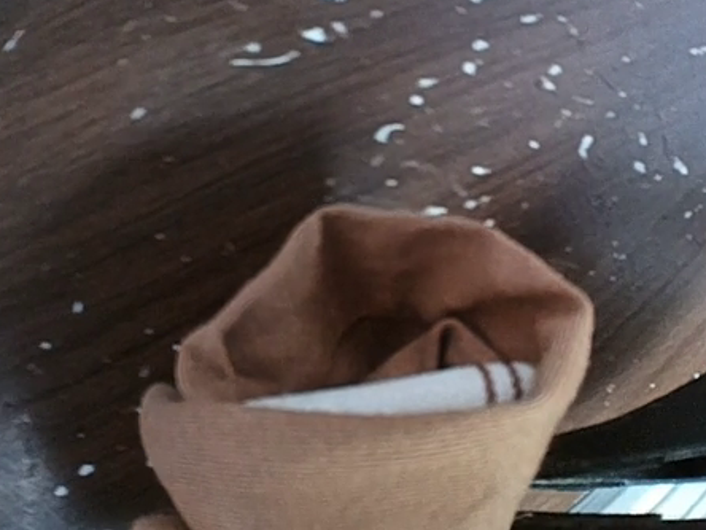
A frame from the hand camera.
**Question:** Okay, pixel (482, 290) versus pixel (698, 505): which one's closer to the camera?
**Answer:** pixel (482, 290)

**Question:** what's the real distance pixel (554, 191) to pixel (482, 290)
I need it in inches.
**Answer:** 2.5 inches

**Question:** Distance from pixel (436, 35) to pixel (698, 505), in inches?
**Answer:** 9.6 inches

